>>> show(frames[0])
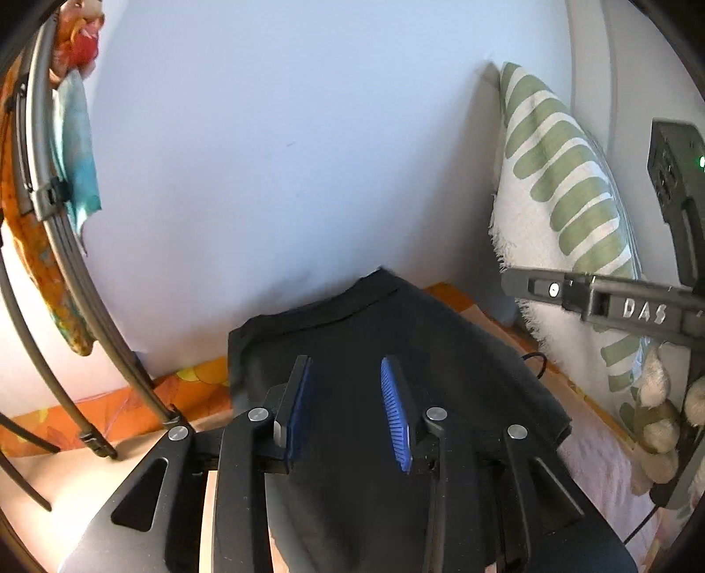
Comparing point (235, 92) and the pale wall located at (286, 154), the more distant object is the pale wall located at (286, 154).
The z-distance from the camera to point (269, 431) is 72 mm.
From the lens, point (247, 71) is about 174 mm away.
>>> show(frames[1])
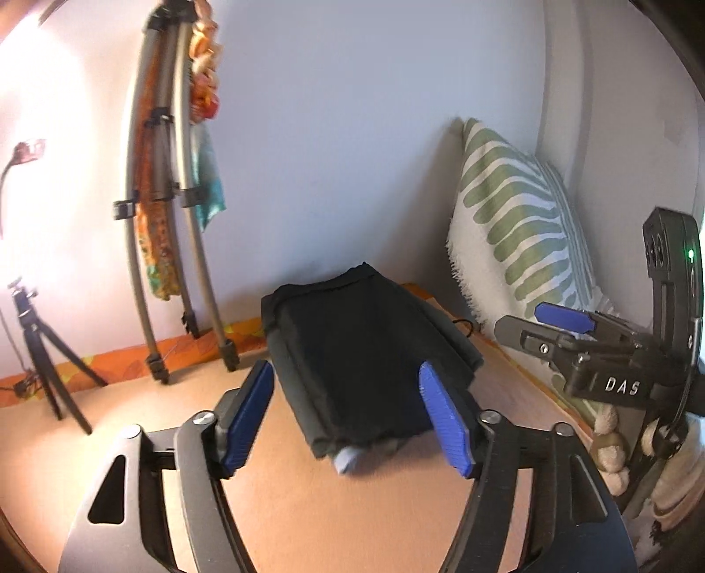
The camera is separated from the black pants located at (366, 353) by 325 mm.
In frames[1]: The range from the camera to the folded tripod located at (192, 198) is 235 mm.
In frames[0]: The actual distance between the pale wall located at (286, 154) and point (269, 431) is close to 251 mm.
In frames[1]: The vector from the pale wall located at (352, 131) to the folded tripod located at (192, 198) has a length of 283 mm.
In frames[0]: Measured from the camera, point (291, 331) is 242 mm away.
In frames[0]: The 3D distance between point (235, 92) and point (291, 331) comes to 231 mm.
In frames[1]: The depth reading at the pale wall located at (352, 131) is 392 mm.
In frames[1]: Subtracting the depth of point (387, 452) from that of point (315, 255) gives 235 mm.
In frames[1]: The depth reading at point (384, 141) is 431 mm.
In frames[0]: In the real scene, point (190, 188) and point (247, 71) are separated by 124 mm, point to point.
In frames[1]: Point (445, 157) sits 525 mm from the camera.
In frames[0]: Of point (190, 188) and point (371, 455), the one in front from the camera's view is point (371, 455).
